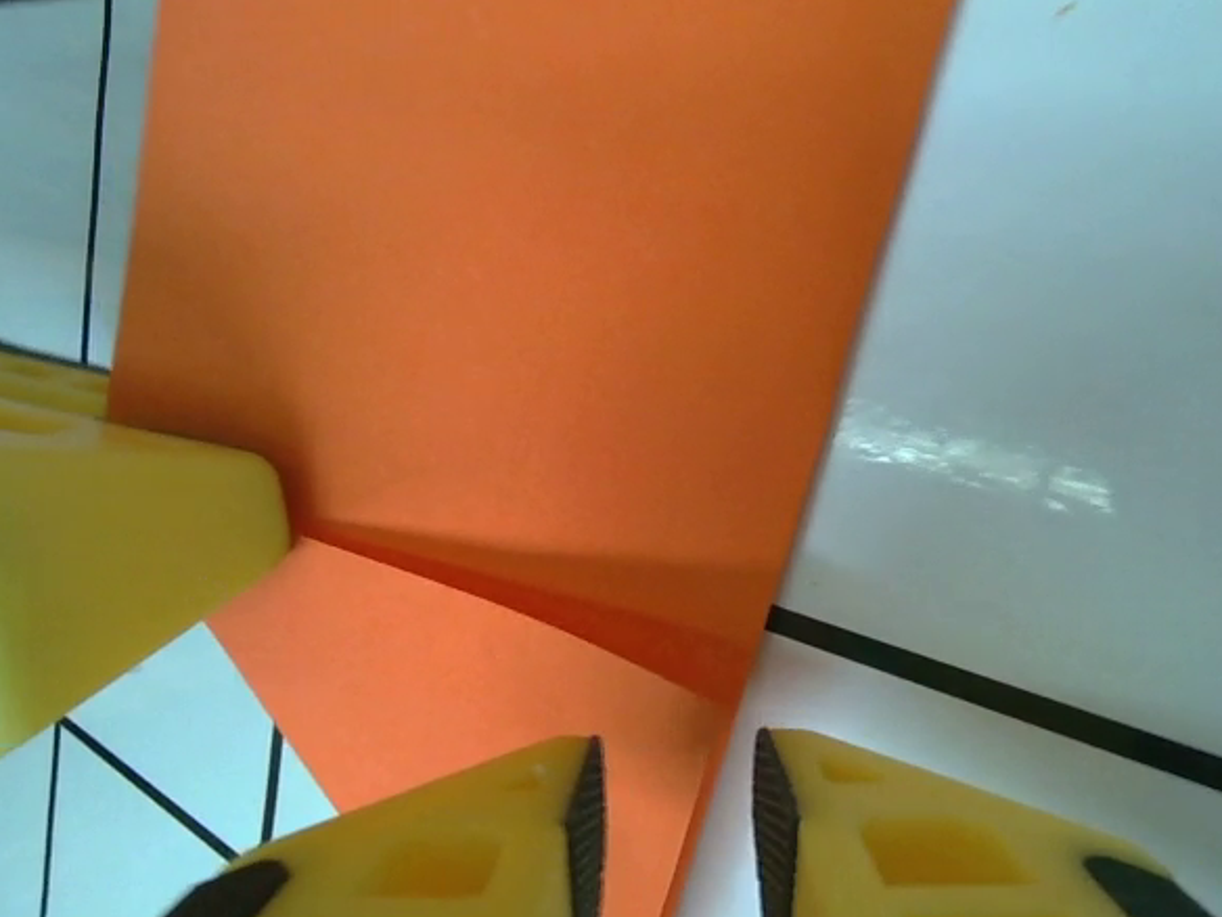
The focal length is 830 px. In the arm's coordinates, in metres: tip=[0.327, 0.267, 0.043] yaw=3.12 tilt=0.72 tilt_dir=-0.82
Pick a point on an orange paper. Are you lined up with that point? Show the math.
Orange paper: at (507, 241)
Where the gripper would land if lowered straight down: (787, 714)
Error right in the image ≈ -0.038 m
Error up in the image ≈ 0.071 m
Image right, in the arm's axes = (cos(yaw), sin(yaw)) = (cos(3.12), sin(3.12)) = (-1.000, 0.022)
Image up, in the arm's axes = (-sin(yaw), cos(yaw)) = (-0.022, -1.000)
Move = error right × image right + error up × image up = -0.038 × (-1.000, 0.022) + 0.071 × (-0.022, -1.000) = (0.036, -0.072) m
New position = tip + move = (0.327, 0.267) + (0.036, -0.072) = (0.363, 0.195) m
Length of the move = √(0.036² + (-0.072)²) = 0.080 m
Lined up (within 0.02 m)? 0.080 ≥ 0.02, so no
